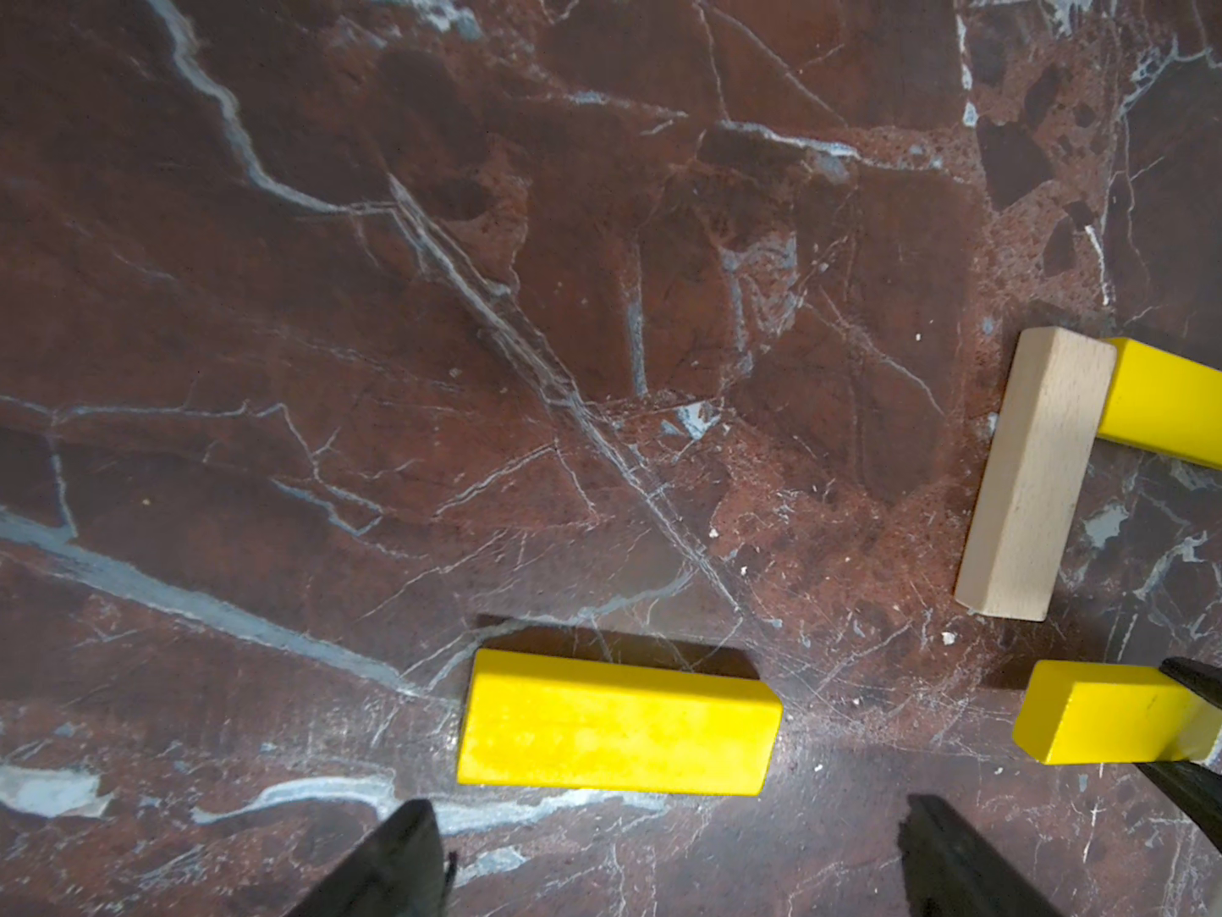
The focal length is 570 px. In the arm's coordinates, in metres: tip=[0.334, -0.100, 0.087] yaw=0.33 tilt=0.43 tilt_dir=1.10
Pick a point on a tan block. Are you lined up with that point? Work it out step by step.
Tan block: at (1026, 473)
Spot straight below the gripper: (594, 650)
Error right in the picture ≈ 0.140 m
Error up in the picture ≈ 0.043 m
Picture right, in the arm's axes = (cos(yaw), sin(yaw)) = (cos(0.33), sin(0.33)) = (0.946, 0.324)
Picture up, in the arm's axes = (-sin(yaw), cos(yaw)) = (-0.324, 0.946)
Move = error right × picture right + error up × picture up = 0.140 × (0.946, 0.324) + 0.043 × (-0.324, 0.946) = (0.119, 0.086) m
Goal = tip + move = (0.334, -0.100) + (0.119, 0.086) = (0.453, -0.014) m
Distance to move = √(0.119² + 0.086²) = 0.147 m
Lined up (within 0.02 m)? 0.147 ≥ 0.02, so no
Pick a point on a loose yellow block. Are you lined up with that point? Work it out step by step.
Loose yellow block: at (613, 733)
Spot straight below the gripper: (594, 650)
Error right in the picture ≈ 0.002 m
Error up in the picture ≈ -0.019 m
Picture right, in the arm's axes = (cos(yaw), sin(yaw)) = (cos(0.33), sin(0.33)) = (0.946, 0.324)
Picture up, in the arm's axes = (-sin(yaw), cos(yaw)) = (-0.324, 0.946)
Move = error right × picture right + error up × picture up = 0.002 × (0.946, 0.324) + (-0.019) × (-0.324, 0.946) = (0.008, -0.017) m
Goal = tip + move = (0.334, -0.100) + (0.008, -0.017) = (0.342, -0.117) m
Distance to move = √(0.008² + (-0.017)²) = 0.019 m
Lined up (within 0.02 m)? 0.019 < 0.02, so yes
